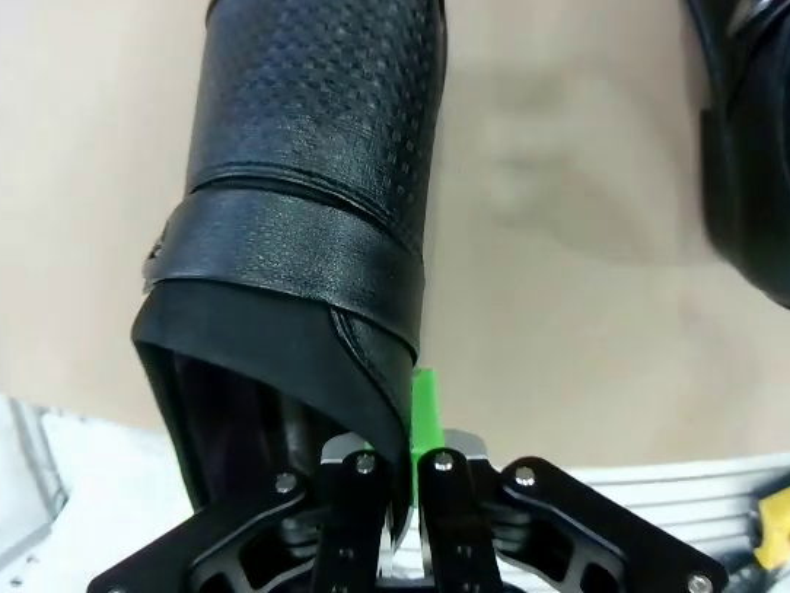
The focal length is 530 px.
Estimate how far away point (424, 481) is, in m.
0.10
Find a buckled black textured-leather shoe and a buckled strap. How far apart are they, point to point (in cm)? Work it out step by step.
Buckled black textured-leather shoe: at (279, 319), depth ≈ 10.1 cm
Buckled strap: at (263, 239), depth ≈ 10.5 cm
Offset in the image plane ≈ 1.6 cm
Depth offset = 10.5 − 10.1 = 0.4 cm
Distance = √(offset in the image plane² + depth offset²) = √(1.6² + 0.4²) = 1.6 cm
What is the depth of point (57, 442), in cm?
44.3
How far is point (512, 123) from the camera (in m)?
0.21
